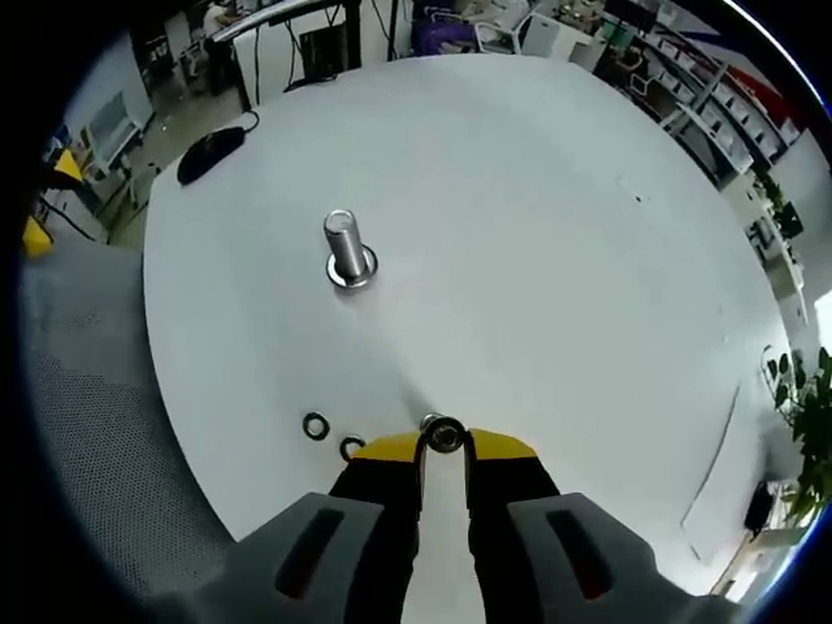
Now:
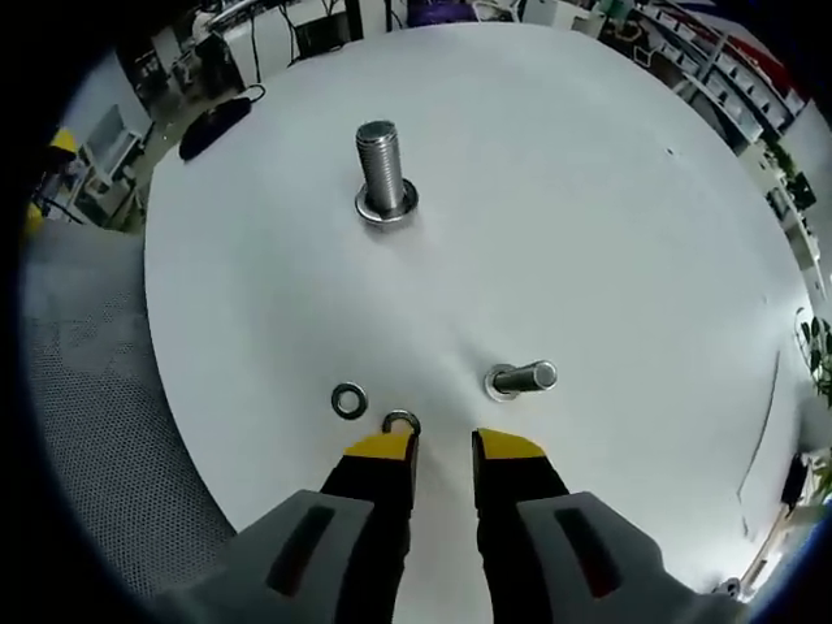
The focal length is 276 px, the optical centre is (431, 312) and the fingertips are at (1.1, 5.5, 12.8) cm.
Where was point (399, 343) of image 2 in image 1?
[356, 385]
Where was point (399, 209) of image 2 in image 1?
[362, 276]
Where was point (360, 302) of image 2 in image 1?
[328, 351]
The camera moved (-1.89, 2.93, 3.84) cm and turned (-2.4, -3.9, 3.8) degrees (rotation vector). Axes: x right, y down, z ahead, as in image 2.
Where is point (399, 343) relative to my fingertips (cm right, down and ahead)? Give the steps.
In image 1: (356, 385)
Lens distortion: too large to triangulate
Estimated depth: about 14.2 cm
Right of the camera = (x - centre x) * depth / focal length = (399 - 431) * 14.2 / 276 = -1.6 cm
Down from the camera = (y - centre y) * depth / focal length = (343 - 312) * 14.2 / 276 = 1.6 cm
From the fingertips = (right, down, depth) - fingertips = (-1.6, 1.6, 14.2) - (1.1, 5.5, 12.8) = (-2.7, -3.9, 1.4) cm
Between the fingers? no
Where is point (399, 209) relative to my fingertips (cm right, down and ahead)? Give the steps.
In image 1: (362, 276)
Lens distortion: too large to triangulate
Estimated depth: about 15.0 cm
Right of the camera: about -1.9 cm
Down from the camera: about -5.9 cm
From the fingertips = (right, down, depth) - fingertips = (-1.9, -5.9, 15.0) - (1.1, 5.5, 12.8) = (-3.0, -11.4, 2.2) cm
Between the fingers? no
